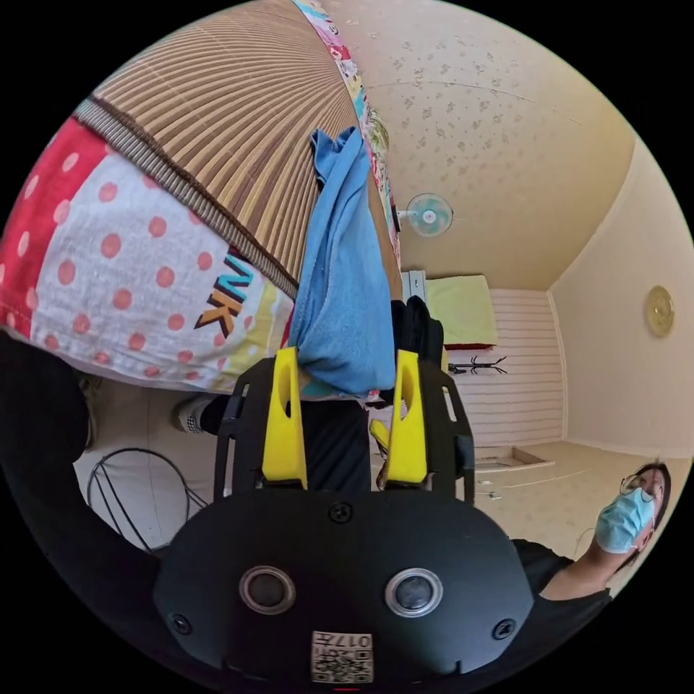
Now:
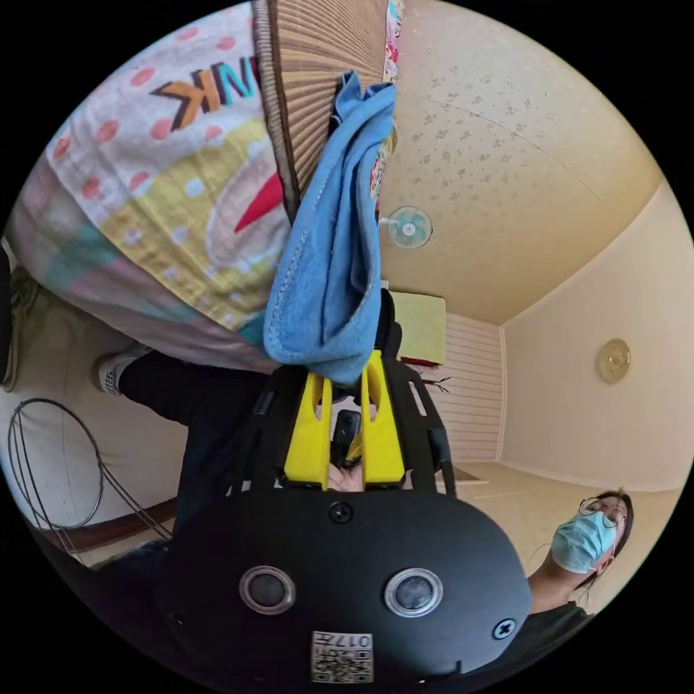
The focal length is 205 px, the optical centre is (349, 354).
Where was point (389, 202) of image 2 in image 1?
[402, 194]
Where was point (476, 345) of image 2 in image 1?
[527, 317]
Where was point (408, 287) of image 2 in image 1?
[446, 271]
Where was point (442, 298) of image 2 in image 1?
[482, 275]
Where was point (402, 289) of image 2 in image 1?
[442, 275]
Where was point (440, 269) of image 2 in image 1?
[472, 246]
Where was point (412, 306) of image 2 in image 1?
[455, 289]
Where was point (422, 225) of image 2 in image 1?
[441, 208]
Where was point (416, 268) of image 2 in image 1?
[448, 251]
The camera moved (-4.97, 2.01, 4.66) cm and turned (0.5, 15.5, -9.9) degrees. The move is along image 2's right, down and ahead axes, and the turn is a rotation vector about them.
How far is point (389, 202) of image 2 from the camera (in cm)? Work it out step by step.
Same point in image 1: (402, 194)
Lens distortion: too large to triangulate
Estimated depth ~ 134.1 cm
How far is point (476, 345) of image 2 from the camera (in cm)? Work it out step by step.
Same point in image 1: (527, 317)
Lens distortion: too large to triangulate
Estimated depth ~ 259.7 cm
